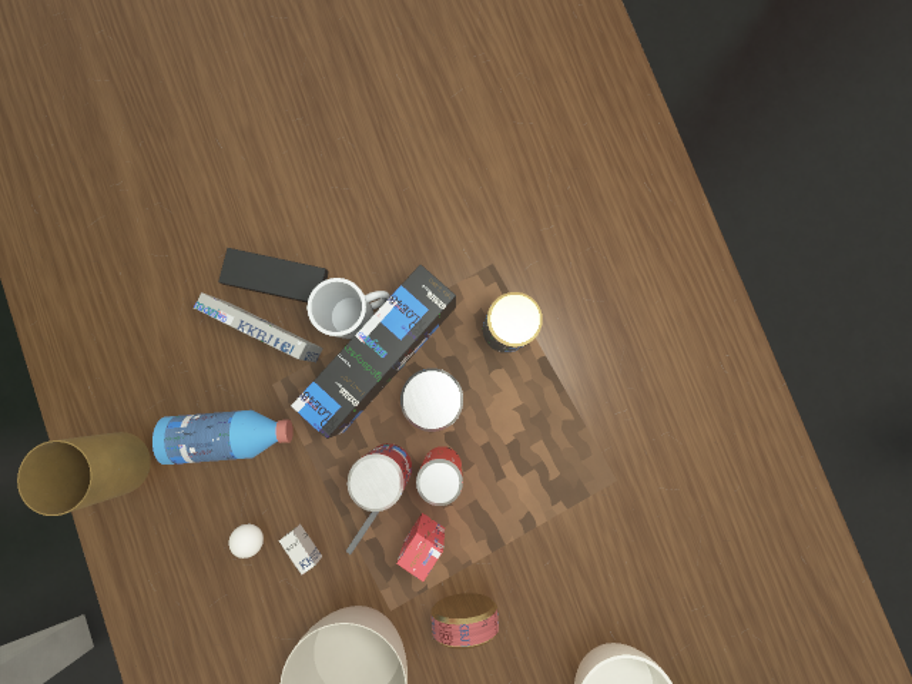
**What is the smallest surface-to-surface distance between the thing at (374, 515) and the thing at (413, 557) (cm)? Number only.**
5.0

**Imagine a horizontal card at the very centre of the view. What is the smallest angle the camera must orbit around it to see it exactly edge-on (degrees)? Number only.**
85

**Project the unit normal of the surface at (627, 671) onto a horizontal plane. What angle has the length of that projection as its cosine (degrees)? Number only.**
90

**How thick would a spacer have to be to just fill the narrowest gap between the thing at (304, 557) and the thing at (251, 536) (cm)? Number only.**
2.7

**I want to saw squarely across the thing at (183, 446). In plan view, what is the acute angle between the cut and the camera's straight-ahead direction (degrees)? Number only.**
5

